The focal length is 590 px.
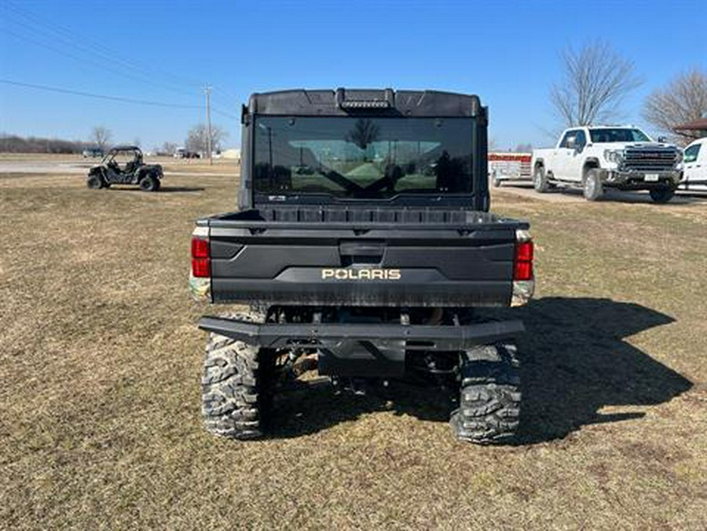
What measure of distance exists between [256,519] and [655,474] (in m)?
2.24

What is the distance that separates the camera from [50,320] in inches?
249

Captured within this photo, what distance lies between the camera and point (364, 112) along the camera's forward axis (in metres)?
4.52

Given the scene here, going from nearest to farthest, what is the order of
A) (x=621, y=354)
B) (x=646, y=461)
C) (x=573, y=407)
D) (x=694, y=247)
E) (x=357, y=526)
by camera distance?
(x=357, y=526) < (x=646, y=461) < (x=573, y=407) < (x=621, y=354) < (x=694, y=247)

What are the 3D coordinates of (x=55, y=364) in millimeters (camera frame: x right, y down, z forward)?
(-2539, 843, 5043)

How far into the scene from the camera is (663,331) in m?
6.17

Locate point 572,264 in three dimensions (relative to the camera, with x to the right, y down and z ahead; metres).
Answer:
(3.56, -0.01, 9.64)

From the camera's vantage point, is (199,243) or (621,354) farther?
(621,354)

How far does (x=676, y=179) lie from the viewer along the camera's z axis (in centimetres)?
1585

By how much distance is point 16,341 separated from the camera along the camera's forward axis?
566 centimetres

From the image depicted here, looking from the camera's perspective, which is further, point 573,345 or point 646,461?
point 573,345

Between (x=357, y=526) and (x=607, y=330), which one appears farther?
(x=607, y=330)

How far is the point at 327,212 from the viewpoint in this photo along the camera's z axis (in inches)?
181

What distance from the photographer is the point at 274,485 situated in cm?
323

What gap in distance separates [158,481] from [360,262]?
5.39ft

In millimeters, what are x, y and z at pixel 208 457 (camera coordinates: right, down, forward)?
(-861, 1138, 3516)

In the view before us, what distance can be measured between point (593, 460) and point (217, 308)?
4484mm

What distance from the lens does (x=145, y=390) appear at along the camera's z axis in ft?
14.8

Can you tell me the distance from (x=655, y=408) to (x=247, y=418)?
2926 millimetres

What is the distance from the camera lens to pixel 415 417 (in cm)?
410

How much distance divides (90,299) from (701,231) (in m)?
12.2

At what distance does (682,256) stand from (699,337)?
5.13 metres

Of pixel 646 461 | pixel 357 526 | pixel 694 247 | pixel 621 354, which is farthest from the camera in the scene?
pixel 694 247
